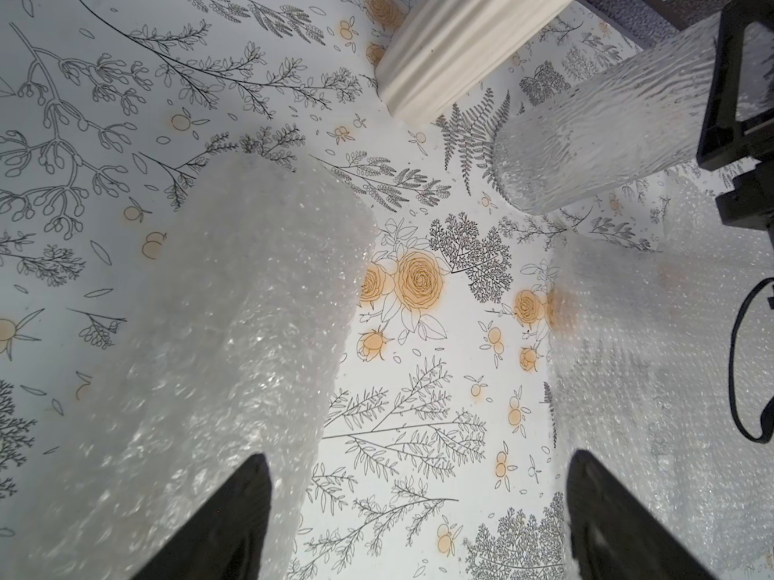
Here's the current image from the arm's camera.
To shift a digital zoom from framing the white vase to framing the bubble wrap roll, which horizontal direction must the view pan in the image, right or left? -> left
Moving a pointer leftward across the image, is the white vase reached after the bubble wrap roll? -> no
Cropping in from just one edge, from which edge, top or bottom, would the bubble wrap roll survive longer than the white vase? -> top
